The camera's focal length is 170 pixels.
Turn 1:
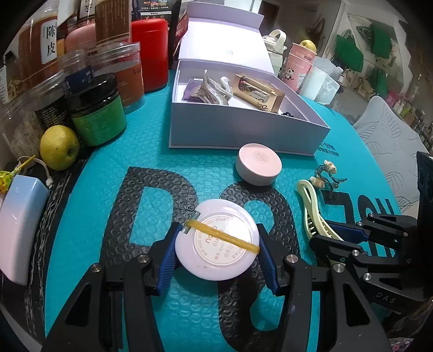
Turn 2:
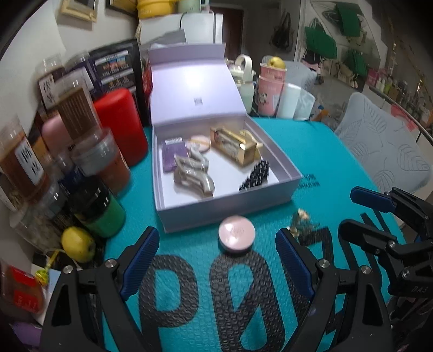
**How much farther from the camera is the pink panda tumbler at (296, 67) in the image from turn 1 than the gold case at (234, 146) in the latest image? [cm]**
6 cm

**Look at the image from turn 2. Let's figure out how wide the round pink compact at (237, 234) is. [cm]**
5 cm

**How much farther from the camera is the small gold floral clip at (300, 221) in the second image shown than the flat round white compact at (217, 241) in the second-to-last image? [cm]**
12 cm

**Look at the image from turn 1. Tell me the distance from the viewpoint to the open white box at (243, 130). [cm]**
18 cm

